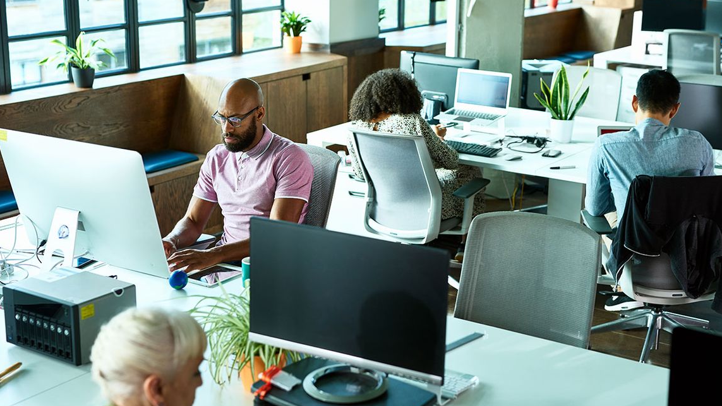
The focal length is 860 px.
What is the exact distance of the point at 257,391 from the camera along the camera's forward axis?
1.97m

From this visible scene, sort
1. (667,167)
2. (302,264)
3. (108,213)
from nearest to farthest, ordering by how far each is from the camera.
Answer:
(302,264) < (108,213) < (667,167)

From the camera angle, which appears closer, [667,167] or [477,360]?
[477,360]

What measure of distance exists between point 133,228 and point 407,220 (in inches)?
75.2

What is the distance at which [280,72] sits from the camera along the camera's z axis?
6182 millimetres

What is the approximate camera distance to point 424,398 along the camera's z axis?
1.97 m

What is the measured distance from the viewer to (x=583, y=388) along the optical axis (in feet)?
7.34

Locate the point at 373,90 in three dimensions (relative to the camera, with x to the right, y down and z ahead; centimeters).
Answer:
(6, -59, 447)

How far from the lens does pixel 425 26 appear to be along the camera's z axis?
914cm

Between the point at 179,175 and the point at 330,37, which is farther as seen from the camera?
the point at 330,37

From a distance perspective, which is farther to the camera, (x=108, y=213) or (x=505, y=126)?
(x=505, y=126)

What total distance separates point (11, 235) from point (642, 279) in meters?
2.62

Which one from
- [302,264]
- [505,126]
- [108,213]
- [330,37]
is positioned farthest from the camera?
[330,37]

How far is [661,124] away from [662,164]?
7.3 inches

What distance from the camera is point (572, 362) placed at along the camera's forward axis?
2389 millimetres

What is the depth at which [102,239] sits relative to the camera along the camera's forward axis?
9.28ft

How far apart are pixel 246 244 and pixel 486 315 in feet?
3.16

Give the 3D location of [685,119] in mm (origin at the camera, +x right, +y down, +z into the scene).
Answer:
(1701, -438, 4508)

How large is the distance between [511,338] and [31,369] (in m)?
1.35

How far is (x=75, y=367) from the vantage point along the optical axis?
2372 millimetres

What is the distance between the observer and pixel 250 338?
2161 millimetres

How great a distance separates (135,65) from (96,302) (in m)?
4.00

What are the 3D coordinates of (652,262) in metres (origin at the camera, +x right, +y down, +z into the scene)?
(1.23, 0.25, 3.63)
